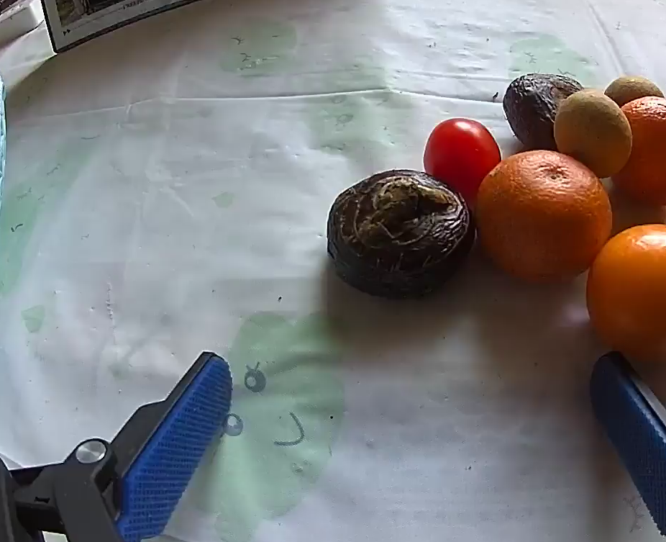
Okay, the spot at pixel (x=160, y=112) versus the spot at pixel (x=608, y=358): which one's closer to the camera?
Answer: The spot at pixel (x=608, y=358).
Okay, the spot at pixel (x=152, y=433) versus the spot at pixel (x=431, y=296): which one's closer to the camera?
Answer: The spot at pixel (x=152, y=433).
Okay, the spot at pixel (x=437, y=520) versus the spot at pixel (x=221, y=47): which one's closer to the camera?
Answer: The spot at pixel (x=437, y=520).
What's the distance from my viewpoint to the spot at pixel (x=439, y=75)? A rough figure will do. Say it as you would aloud.
Answer: Eighteen centimetres.
Could you work out the distance between the spot at pixel (x=152, y=433) and the spot at pixel (x=439, y=75)? A rough figure will do. Say it as you would aloud.
Answer: Eighteen centimetres.
